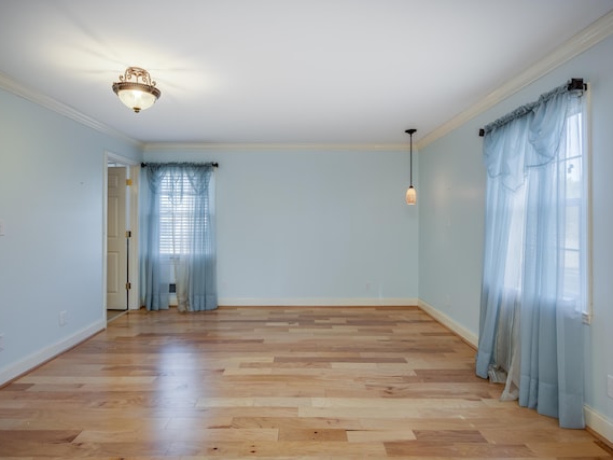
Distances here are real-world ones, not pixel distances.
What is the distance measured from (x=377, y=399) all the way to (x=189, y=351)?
195 cm

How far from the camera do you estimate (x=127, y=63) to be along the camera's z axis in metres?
2.36

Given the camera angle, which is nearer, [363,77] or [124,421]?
[124,421]

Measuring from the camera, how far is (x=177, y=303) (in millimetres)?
4938

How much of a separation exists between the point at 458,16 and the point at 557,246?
62.1 inches

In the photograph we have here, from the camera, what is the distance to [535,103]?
237 cm

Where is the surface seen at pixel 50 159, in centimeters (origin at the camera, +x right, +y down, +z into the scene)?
(-251, -68, 305)

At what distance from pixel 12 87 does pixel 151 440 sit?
9.78ft

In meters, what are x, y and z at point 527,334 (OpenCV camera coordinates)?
(1.58, 0.75, 2.34)

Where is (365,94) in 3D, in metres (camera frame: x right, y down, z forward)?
(0.55, -1.26, 2.99)

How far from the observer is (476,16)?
1883 millimetres

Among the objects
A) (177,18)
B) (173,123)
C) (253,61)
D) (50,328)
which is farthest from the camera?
(173,123)

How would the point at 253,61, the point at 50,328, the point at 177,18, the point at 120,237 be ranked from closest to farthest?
the point at 177,18 < the point at 253,61 < the point at 50,328 < the point at 120,237

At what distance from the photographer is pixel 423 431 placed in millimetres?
2074

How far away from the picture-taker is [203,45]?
215 cm

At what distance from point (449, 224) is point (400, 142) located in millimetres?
1600

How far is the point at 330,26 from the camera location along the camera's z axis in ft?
6.40

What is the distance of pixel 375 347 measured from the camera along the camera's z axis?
344 centimetres

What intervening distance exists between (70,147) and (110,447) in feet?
9.67

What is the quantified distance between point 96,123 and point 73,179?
0.75 meters

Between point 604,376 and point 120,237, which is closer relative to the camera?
point 604,376

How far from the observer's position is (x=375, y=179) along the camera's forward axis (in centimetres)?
500

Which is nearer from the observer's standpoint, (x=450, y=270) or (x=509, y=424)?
(x=509, y=424)
